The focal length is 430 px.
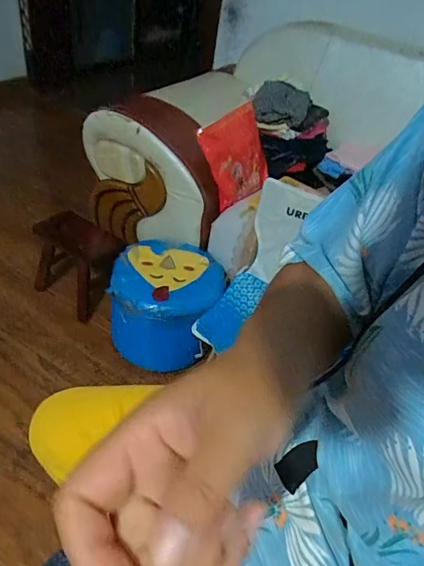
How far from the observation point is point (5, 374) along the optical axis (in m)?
1.190

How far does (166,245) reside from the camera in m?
1.258

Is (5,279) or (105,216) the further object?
(5,279)

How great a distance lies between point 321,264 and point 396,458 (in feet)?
0.522

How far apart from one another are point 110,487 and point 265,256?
0.947 m

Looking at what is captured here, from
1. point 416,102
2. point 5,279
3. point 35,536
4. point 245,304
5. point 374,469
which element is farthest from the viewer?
point 5,279

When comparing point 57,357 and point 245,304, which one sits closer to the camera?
point 245,304

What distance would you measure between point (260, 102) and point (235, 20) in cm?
52.3

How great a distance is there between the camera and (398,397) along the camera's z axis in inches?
10.29

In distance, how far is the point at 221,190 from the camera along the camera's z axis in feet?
3.880

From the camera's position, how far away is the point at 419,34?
1360 mm

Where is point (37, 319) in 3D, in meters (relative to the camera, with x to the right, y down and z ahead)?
(-0.567, 0.118, 1.380)

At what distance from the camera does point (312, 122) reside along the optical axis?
1410 millimetres

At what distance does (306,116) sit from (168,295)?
762mm

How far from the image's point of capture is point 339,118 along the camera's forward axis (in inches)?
57.48

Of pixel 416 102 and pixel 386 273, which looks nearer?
pixel 386 273

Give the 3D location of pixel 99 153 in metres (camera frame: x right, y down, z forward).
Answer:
(-0.349, -0.401, 1.319)

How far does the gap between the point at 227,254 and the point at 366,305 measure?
2.962 ft

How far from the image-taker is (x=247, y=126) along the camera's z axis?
1.212 meters

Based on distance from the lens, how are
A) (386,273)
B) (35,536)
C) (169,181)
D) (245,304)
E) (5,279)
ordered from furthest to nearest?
(5,279) > (169,181) > (245,304) > (35,536) > (386,273)

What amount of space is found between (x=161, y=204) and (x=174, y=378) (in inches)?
19.85

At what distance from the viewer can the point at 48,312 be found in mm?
1406

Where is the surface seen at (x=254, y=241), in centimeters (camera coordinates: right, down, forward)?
(12.0, -11.8, 120.1)
